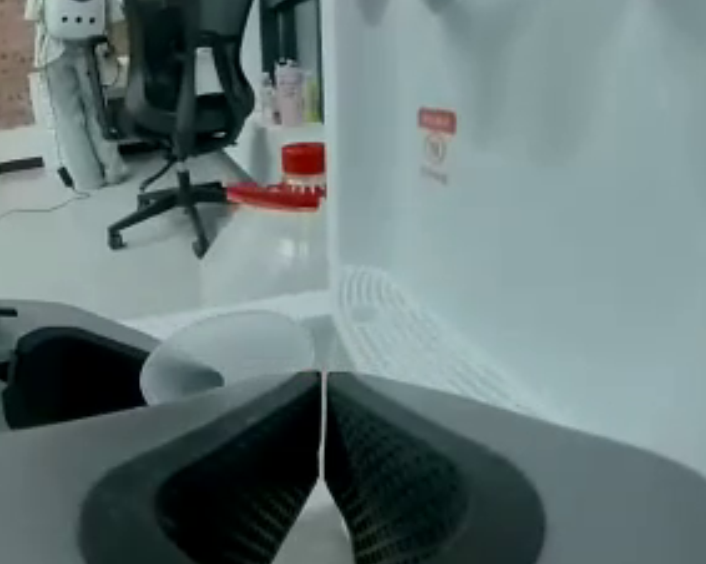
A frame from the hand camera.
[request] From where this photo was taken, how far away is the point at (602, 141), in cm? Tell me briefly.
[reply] 11.7 centimeters, roughly.
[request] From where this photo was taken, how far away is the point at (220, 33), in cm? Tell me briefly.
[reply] 103.9 centimeters, roughly.
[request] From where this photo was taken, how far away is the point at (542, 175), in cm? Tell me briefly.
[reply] 14.6 centimeters, roughly.
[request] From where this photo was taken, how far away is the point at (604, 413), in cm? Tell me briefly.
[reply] 14.4 centimeters, roughly.
